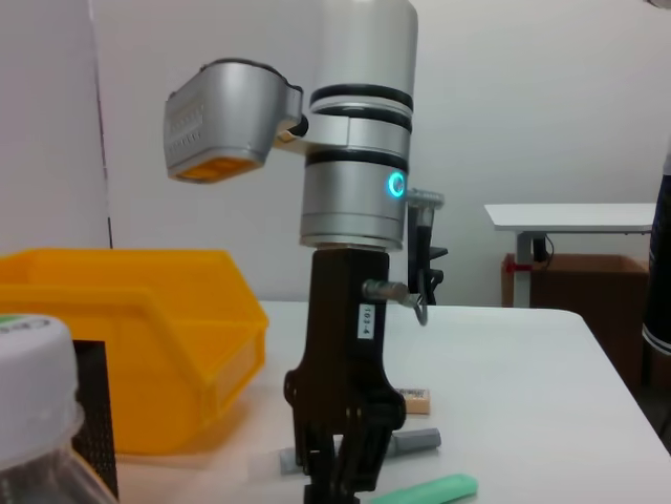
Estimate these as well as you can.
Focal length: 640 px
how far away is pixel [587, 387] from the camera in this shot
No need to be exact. Around 53cm
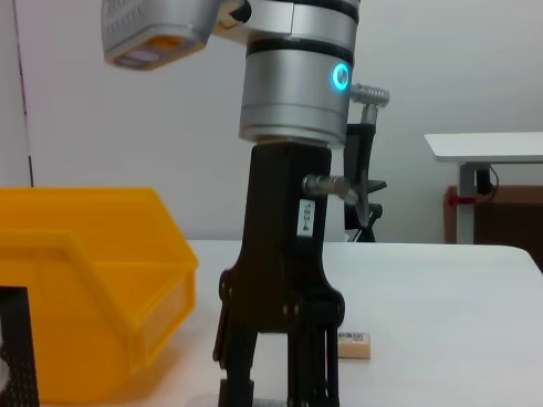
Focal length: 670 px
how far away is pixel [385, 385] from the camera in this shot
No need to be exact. Around 45cm
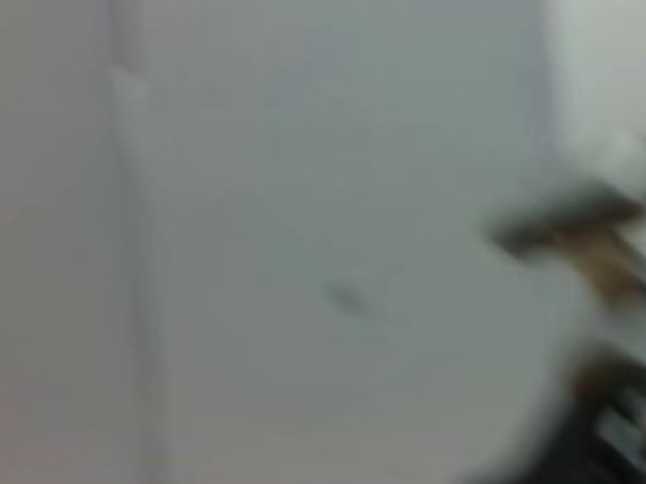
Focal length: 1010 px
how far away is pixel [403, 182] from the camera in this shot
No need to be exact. Around 92cm
